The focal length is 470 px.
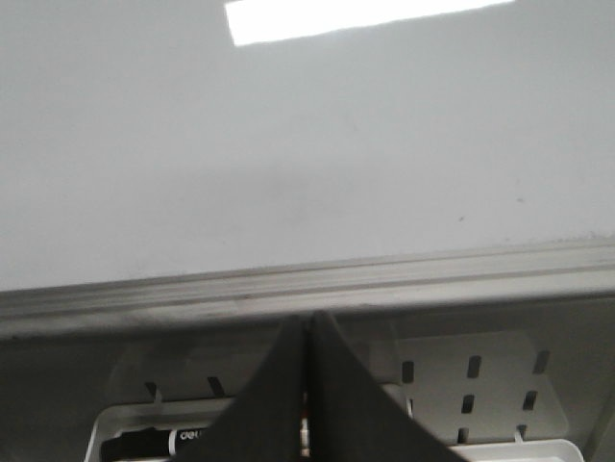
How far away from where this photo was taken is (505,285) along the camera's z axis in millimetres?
176

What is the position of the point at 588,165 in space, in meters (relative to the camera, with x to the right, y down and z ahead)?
(0.102, -0.020, 0.175)

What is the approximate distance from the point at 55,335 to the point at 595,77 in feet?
0.75

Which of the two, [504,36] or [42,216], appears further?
[42,216]

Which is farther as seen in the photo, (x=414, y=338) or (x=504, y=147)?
(x=414, y=338)

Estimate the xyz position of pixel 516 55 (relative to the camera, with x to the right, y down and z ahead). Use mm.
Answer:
(77, -62, 179)

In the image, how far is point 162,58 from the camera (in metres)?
0.20

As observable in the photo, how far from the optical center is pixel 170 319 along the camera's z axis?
18.9cm

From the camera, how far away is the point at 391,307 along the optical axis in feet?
0.59

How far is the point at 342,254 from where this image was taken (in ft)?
0.61

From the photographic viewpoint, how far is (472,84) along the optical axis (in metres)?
0.18

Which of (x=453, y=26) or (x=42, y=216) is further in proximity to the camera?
(x=42, y=216)

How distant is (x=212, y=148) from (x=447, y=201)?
97 millimetres

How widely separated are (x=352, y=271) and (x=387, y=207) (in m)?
0.03

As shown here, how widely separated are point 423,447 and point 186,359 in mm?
210

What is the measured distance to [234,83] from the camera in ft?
0.64

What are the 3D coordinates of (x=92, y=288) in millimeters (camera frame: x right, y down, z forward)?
(-91, 28, 198)

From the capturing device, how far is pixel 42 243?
20.6cm

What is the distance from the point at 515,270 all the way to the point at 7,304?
203 millimetres

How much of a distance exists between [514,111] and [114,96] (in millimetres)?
162

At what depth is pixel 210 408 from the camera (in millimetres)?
302
